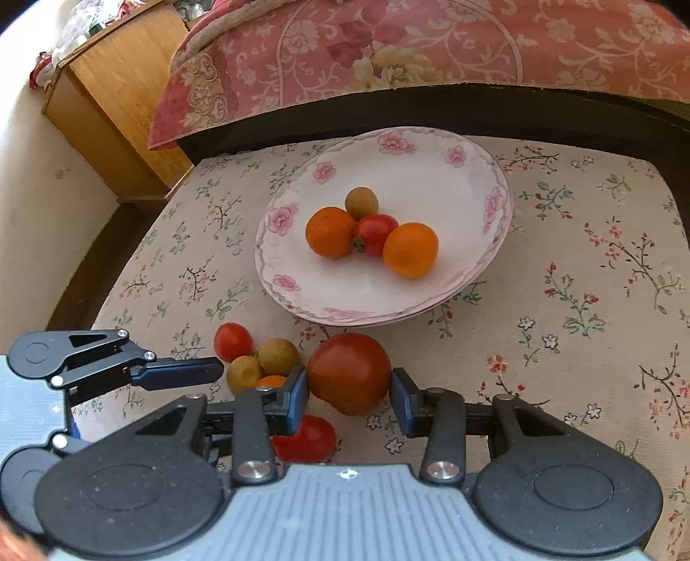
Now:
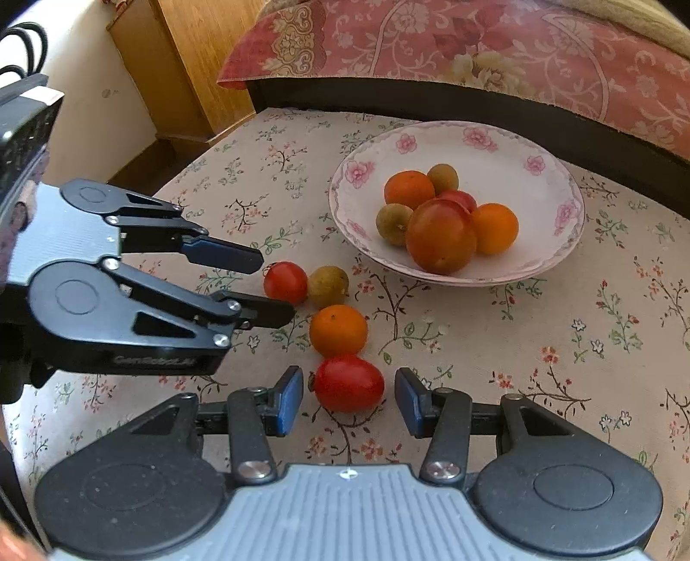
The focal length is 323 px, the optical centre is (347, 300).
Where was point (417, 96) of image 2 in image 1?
[331, 114]
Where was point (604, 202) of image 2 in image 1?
[544, 170]
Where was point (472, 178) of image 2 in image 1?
[396, 189]
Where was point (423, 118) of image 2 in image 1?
[345, 133]
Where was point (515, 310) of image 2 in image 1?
[453, 324]
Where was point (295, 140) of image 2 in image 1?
[230, 190]
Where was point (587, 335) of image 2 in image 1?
[537, 332]
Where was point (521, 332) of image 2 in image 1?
[463, 346]
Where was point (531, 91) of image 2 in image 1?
[439, 75]
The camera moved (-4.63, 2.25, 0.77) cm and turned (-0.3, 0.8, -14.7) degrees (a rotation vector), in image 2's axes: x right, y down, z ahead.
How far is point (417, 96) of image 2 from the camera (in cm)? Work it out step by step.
Match in image 1: (331, 114)
Lens distortion: too large to triangulate
Depth ≈ 29.0 cm
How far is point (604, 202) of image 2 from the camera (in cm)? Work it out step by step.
Match in image 1: (544, 170)
Lens distortion: too large to triangulate
Depth ≈ 20.2 cm
